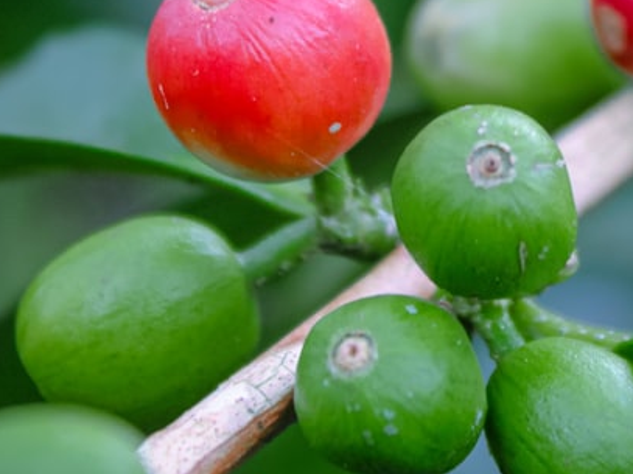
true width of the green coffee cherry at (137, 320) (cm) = 1.2
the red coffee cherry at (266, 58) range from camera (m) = 0.115
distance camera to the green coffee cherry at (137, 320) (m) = 0.117
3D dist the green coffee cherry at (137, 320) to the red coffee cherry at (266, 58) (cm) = 1.7
